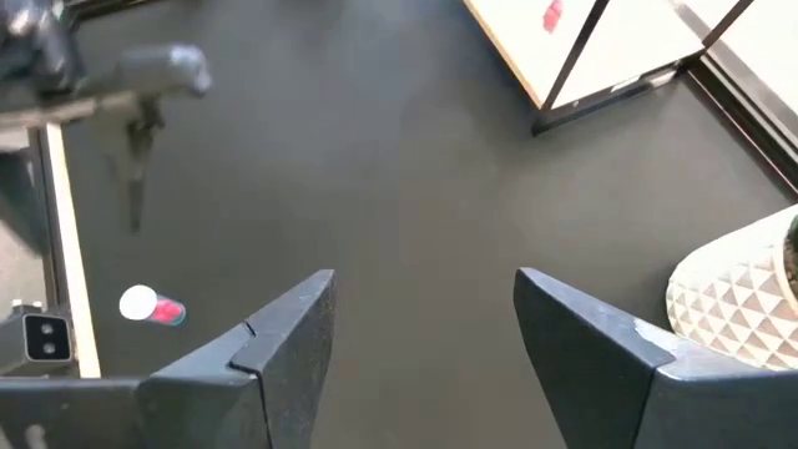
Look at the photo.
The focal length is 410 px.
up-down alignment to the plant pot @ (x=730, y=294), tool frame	3.9 inches down
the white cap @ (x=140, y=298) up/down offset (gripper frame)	4.6 inches down
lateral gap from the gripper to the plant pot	9.3 inches right
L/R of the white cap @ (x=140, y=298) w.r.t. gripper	left
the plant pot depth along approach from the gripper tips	6.5 inches
